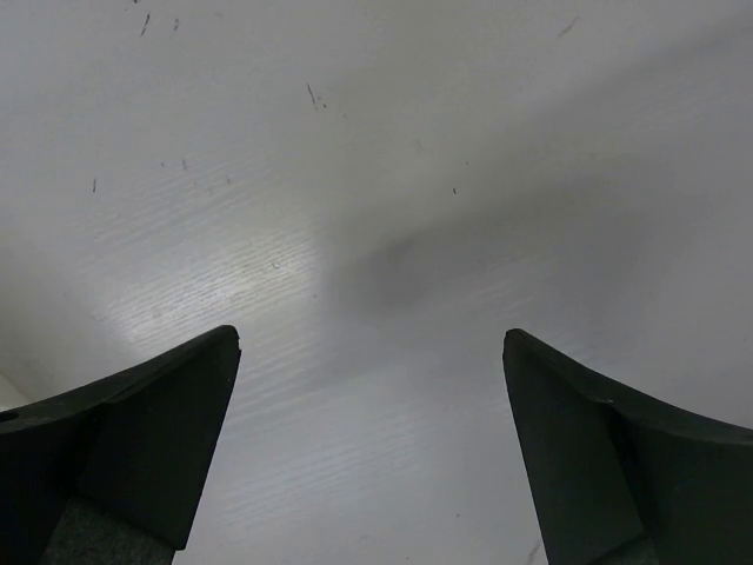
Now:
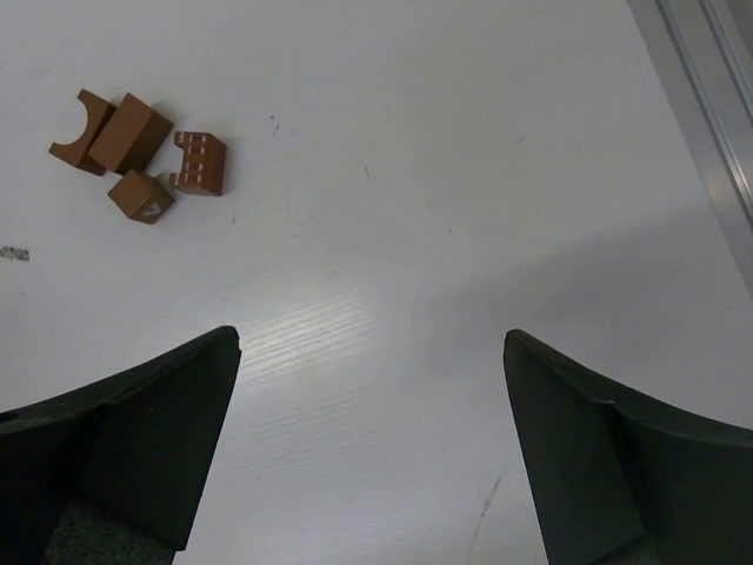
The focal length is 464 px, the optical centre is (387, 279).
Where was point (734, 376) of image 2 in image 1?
out of view
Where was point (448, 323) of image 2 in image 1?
[458, 336]
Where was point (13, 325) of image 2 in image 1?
out of view
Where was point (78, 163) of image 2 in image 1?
out of view
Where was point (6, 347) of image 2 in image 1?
out of view
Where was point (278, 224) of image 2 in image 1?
[169, 192]
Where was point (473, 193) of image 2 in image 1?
[490, 126]
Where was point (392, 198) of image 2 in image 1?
[357, 139]
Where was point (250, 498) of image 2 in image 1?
out of view
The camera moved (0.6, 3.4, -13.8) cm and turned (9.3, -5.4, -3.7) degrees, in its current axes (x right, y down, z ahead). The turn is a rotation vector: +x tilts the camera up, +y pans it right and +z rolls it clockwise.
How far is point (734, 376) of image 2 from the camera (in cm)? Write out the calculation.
Same point in image 1: out of view, so can't triangulate
Estimated depth ≈ 33.0 cm
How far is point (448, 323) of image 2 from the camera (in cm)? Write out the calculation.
Same point in image 1: (458, 336)
Lens distortion: small
Corrected for the turn = (458, 336) rotated by (-9.3, 5.4, 3.7) degrees = (500, 423)
Shift in y = 423 − 323 = 100 px
Pixels from centre = 423 − 279 = 144 px
Depth = (focal length × move down − pixels from centre × move ahead) / shift = (464 × 3.4 − 144 × (-13.8)) / 100 = (1577.6 − (-1987.2)) / 100 = 3564.8 / 100 = 35.6 cm
